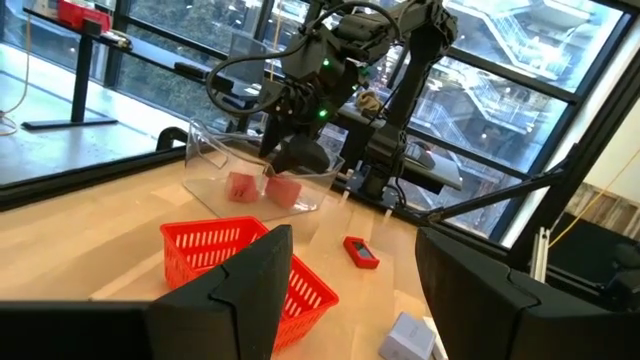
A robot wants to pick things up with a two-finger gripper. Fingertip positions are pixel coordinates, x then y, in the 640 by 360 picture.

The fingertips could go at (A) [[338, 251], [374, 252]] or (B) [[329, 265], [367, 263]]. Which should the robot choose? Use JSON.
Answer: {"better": "A", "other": "finger_hits_object"}

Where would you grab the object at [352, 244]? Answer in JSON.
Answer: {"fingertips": [[340, 254], [375, 254]]}

